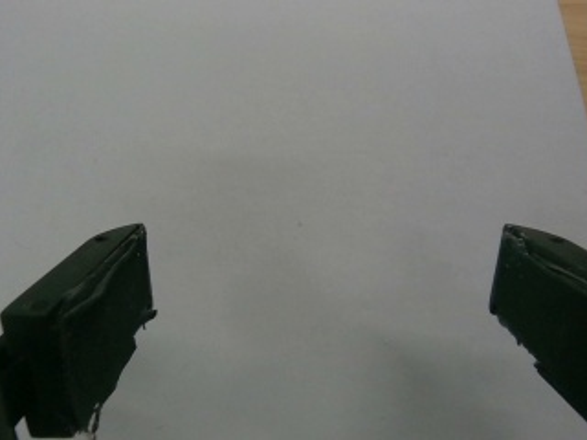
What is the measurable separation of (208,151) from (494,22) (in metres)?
0.19

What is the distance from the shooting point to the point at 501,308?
9.1 cm

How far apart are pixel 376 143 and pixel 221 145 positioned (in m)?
0.07

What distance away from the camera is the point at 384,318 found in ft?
0.44

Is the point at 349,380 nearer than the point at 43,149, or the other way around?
the point at 349,380

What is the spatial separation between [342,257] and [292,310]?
1.07 inches

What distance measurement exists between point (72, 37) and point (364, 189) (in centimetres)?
17.7

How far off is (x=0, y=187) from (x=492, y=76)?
0.764 feet

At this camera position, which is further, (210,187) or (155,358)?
(210,187)

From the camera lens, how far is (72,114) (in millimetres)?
178

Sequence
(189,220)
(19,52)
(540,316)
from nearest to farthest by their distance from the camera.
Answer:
(540,316) → (189,220) → (19,52)

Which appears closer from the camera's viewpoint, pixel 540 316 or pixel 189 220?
pixel 540 316

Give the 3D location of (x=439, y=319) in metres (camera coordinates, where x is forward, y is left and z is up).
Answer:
(0.134, -0.049, -0.034)

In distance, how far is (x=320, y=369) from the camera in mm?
124

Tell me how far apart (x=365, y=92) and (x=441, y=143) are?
0.04 m

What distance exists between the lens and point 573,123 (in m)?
0.19

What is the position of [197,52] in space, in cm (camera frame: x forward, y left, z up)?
(20.7, 5.0, 8.8)

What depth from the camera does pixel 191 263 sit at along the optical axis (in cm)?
14.1

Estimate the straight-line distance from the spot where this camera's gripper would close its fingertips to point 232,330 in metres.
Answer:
0.04

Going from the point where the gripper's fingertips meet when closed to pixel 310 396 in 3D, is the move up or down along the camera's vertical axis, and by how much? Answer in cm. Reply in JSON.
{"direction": "down", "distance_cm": 4.5}

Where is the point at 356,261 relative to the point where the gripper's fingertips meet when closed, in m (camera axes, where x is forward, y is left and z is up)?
(0.032, -0.016, -0.006)

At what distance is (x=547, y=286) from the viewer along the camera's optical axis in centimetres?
7.7

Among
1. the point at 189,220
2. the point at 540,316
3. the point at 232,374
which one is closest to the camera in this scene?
the point at 540,316

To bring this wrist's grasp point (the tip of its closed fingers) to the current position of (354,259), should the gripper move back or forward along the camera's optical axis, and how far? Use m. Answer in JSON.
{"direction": "forward", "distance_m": 0.033}

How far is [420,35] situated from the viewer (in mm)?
223

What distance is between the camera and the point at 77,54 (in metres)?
0.20

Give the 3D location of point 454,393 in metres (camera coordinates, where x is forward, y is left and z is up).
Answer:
(0.122, -0.049, -0.053)
